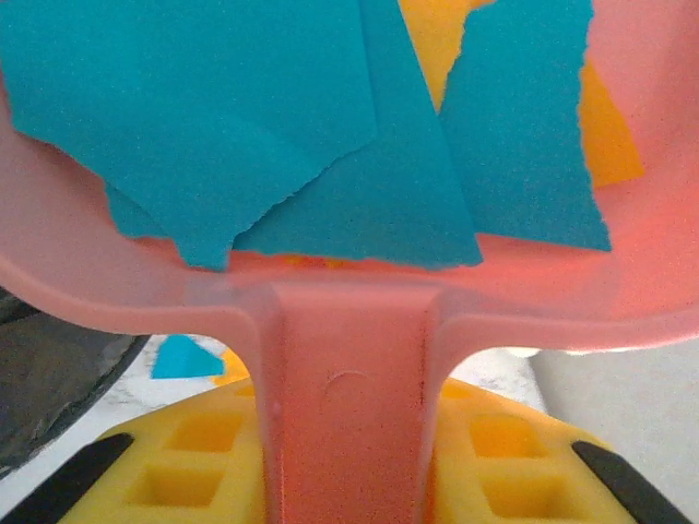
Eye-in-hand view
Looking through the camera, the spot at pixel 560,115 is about 7.4cm away.
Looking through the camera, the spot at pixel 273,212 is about 7.6cm away.
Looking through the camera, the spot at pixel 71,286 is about 6.3cm away.
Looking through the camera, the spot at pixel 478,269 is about 7.4cm away.
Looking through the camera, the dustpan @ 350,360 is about 6.1cm away.
